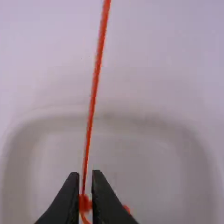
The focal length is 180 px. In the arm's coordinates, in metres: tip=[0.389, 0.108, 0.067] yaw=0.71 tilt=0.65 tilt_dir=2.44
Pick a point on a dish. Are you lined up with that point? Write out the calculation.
Dish: at (155, 154)
Going straight down, the gripper lands at: (98, 165)
Gap right in the picture ≈ 0.058 m
Gap up in the picture ≈ 0.011 m
Picture right, in the arm's axes = (cos(yaw), sin(yaw)) = (cos(0.71), sin(0.71)) = (0.758, 0.652)
Picture up, in the arm's axes = (-sin(yaw), cos(yaw)) = (-0.652, 0.758)
Move = gap right · picture right + gap up · picture up = 0.058 · (0.758, 0.652) + 0.011 · (-0.652, 0.758) = (0.037, 0.046) m
Goal = tip + move = (0.389, 0.108) + (0.037, 0.046) = (0.426, 0.154) m
Length of the move = √(0.037² + 0.046²) = 0.059 m
Lined up (within 0.02 m)? 0.059 ≥ 0.02, so no
